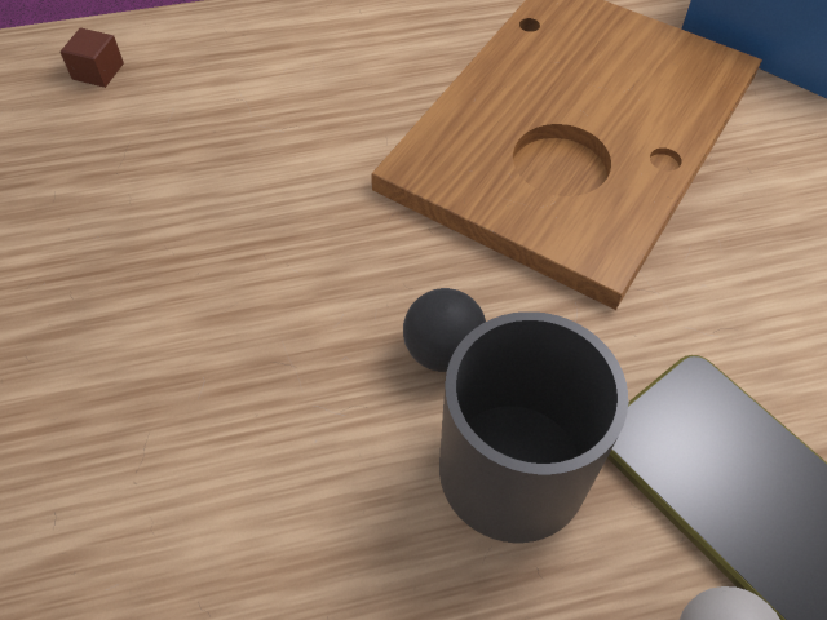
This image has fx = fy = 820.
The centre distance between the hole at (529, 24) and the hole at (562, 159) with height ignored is 4.5 inches.
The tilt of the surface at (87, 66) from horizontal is 90 deg.
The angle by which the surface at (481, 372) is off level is 90 deg.
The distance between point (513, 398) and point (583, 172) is 6.2 inches.
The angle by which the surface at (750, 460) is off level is 0 deg.
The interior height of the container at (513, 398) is 2.9 inches.
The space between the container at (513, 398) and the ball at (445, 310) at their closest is 0.6 inches.
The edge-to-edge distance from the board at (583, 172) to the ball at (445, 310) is 1.9 inches.
